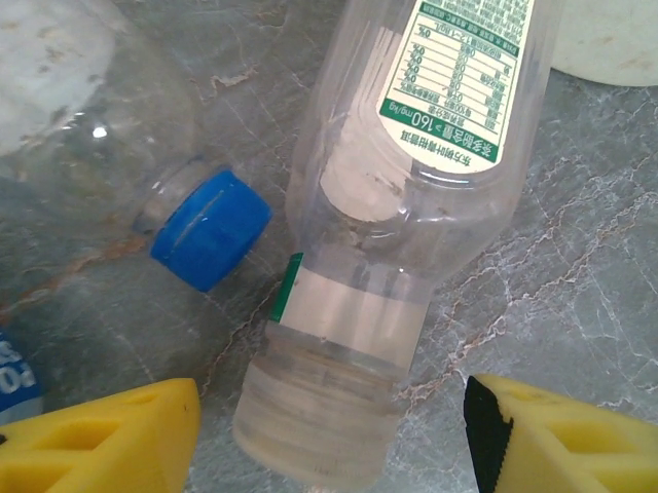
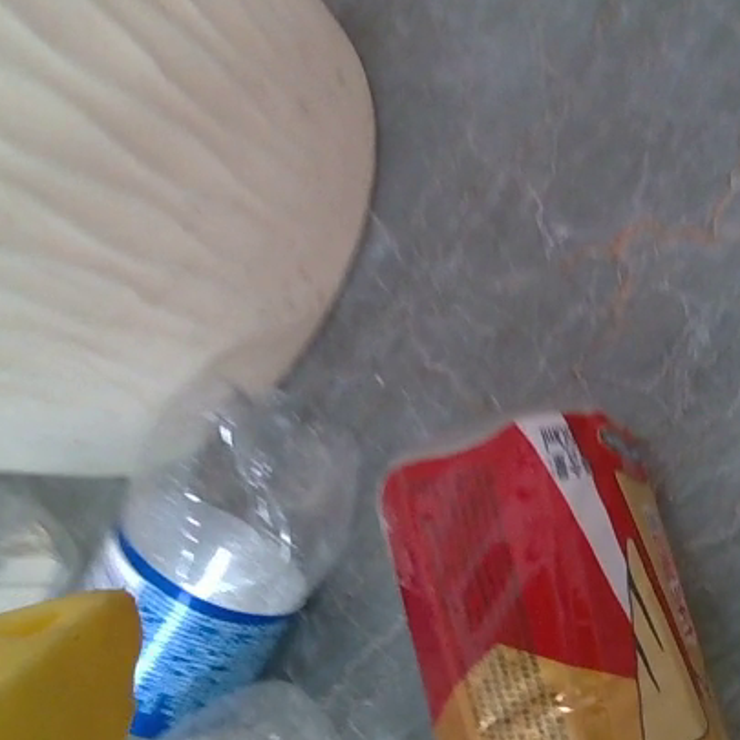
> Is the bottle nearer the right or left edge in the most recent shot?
Left
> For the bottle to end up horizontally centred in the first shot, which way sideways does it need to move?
Right
